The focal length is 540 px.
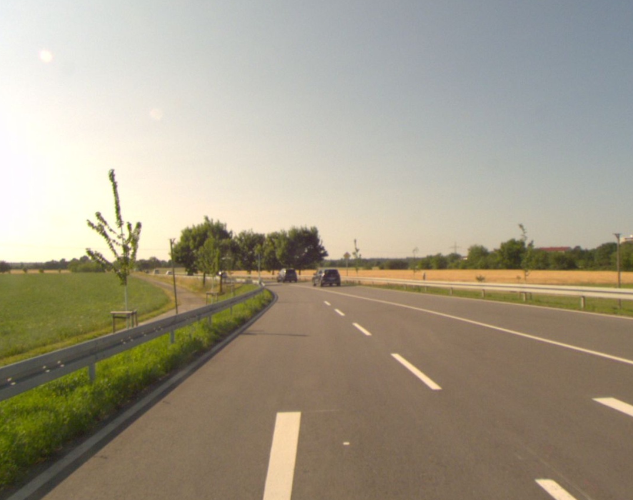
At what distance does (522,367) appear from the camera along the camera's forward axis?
28.3 feet

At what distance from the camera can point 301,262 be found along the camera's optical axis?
3135 inches

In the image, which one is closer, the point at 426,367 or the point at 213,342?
the point at 426,367

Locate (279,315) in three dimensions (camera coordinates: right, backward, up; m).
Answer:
(-1.40, -20.51, -2.53)

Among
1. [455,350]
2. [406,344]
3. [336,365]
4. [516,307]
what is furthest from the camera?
[516,307]

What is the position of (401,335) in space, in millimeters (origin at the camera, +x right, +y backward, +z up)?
(2131, -13265, -2152)

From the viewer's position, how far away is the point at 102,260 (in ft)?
53.4

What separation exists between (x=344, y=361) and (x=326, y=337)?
135 inches

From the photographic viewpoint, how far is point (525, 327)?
543 inches

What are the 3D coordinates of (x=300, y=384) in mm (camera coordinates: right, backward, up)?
(-226, -7933, -2018)

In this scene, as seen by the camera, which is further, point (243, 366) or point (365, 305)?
point (365, 305)

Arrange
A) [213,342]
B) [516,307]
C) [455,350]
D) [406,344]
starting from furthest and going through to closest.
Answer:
[516,307] → [213,342] → [406,344] → [455,350]

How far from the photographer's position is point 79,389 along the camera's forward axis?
22.0 feet

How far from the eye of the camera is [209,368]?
9608mm

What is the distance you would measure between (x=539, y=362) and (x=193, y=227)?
237 ft

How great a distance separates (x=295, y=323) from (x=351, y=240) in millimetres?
38201

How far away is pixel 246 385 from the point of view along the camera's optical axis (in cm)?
800

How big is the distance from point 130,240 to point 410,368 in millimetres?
9960

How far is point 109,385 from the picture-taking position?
7.66 m

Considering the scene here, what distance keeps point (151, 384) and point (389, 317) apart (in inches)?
451

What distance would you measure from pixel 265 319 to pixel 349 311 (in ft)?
12.4

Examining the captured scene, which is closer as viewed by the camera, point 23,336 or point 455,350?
point 455,350

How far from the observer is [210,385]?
8.09 metres
